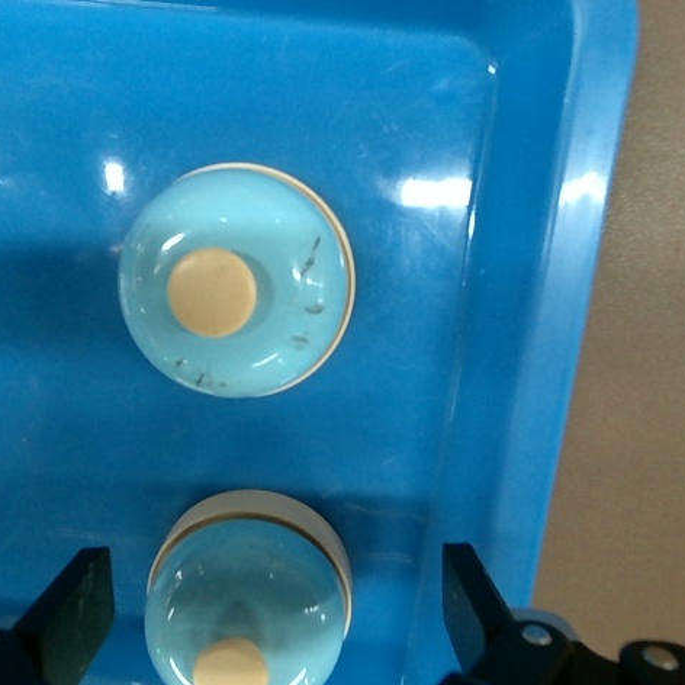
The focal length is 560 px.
[request] Distance of the pale blue bell at (250,589) from the lens in centimeters? Round it.
[reply] 15 cm
